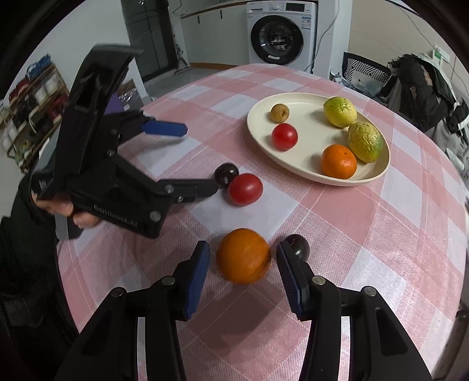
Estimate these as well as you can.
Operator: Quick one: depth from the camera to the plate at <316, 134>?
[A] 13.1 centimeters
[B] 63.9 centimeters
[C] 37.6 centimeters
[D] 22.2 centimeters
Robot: [D] 22.2 centimeters
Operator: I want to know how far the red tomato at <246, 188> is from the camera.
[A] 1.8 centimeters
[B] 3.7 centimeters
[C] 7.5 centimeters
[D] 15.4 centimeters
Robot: [D] 15.4 centimeters
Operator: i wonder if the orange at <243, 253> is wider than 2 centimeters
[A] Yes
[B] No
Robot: [A] Yes
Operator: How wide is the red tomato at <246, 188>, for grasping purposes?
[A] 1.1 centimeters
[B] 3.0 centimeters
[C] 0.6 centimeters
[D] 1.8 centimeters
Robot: [B] 3.0 centimeters
